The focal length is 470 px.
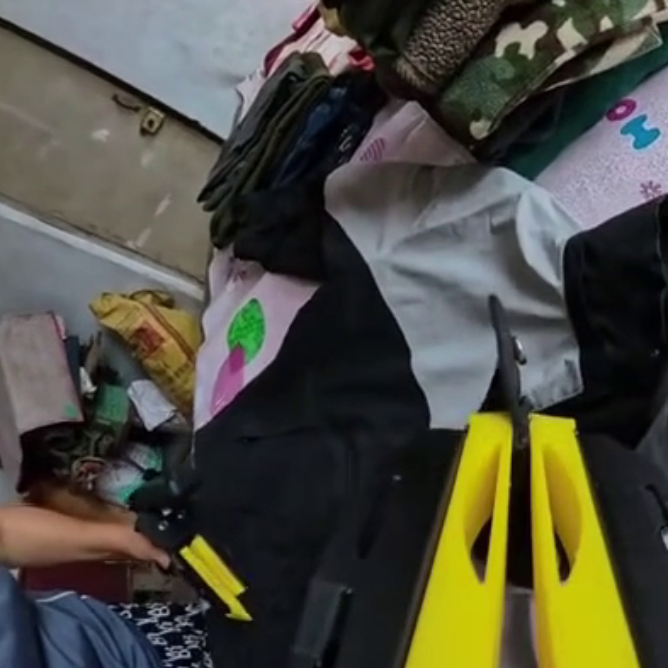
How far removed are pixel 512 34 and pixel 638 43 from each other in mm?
129

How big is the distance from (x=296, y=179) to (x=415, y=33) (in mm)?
603

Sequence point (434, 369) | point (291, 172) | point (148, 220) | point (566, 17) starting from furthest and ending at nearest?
point (148, 220)
point (291, 172)
point (434, 369)
point (566, 17)

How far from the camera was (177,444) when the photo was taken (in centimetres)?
306.8

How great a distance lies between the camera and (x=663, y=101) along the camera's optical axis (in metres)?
0.451

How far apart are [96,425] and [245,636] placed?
281.3cm

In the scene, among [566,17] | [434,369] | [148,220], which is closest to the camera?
[566,17]

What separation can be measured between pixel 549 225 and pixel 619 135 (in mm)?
180

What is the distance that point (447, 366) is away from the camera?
1.705 feet

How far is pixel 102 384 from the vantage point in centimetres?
299.7

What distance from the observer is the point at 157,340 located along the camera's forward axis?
2.737 metres

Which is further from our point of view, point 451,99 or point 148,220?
point 148,220

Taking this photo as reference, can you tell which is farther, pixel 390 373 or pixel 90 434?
pixel 90 434

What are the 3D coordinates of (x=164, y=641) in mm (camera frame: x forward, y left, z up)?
(793, 369, -546)

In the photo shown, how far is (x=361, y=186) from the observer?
2.502ft

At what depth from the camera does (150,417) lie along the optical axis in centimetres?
297.6

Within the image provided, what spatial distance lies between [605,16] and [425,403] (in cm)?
45.9

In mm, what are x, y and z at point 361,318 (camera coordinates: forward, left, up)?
(632, -35, 20)

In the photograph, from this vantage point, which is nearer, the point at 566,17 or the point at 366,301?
the point at 566,17

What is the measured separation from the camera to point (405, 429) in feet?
1.775

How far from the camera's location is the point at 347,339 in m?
0.647

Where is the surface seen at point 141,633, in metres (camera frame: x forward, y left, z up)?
(0.796, 0.412, -0.529)

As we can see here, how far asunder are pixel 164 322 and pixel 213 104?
1.170 m
